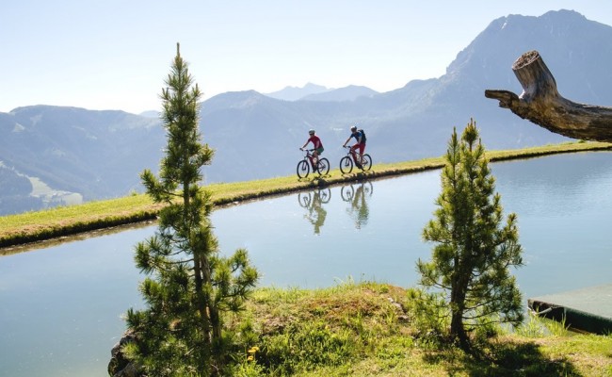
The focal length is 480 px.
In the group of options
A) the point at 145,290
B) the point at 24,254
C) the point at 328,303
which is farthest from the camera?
the point at 24,254

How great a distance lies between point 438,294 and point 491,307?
1180 mm

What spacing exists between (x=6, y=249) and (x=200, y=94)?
51.4ft

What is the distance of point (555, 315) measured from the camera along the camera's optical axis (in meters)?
9.06

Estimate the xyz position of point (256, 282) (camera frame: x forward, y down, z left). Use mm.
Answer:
(6629, 1301, 686)

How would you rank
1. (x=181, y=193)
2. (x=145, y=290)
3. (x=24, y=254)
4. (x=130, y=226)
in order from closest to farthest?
1. (x=145, y=290)
2. (x=181, y=193)
3. (x=24, y=254)
4. (x=130, y=226)

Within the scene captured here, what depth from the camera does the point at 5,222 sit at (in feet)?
72.7

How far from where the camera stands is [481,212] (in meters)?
7.39

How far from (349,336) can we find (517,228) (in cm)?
324

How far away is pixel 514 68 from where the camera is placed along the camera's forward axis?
555 centimetres

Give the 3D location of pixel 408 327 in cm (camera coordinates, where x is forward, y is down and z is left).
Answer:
(852, 248, -182)

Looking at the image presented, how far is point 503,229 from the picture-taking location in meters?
7.35

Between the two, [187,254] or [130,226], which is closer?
[187,254]

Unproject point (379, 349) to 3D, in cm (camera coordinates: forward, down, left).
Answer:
(766, 258, -119)

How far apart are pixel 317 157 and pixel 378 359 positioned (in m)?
23.8

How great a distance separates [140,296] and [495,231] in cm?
856

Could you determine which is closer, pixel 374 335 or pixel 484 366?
pixel 484 366

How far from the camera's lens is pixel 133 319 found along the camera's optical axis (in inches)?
241

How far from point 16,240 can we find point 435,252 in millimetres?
17688

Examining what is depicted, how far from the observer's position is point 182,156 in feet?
21.5

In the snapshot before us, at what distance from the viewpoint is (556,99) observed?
17.7 ft

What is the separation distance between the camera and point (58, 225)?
66.4 feet

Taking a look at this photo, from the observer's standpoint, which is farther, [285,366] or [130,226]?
[130,226]
